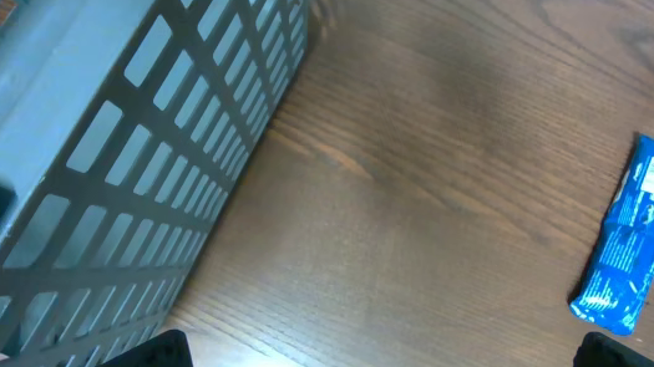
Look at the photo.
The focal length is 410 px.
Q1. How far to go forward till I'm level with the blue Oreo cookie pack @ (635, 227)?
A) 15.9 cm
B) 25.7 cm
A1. B) 25.7 cm

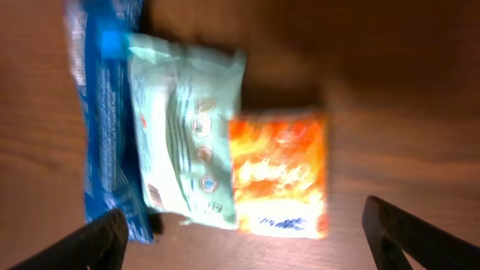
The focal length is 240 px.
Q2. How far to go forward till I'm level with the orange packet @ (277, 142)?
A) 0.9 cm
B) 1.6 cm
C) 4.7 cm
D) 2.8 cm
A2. C) 4.7 cm

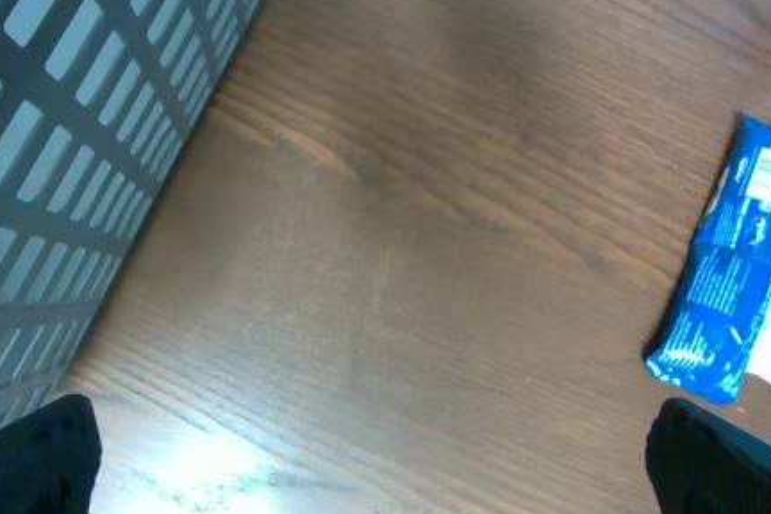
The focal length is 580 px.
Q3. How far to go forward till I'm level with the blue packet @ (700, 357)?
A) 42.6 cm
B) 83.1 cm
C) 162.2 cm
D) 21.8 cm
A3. D) 21.8 cm

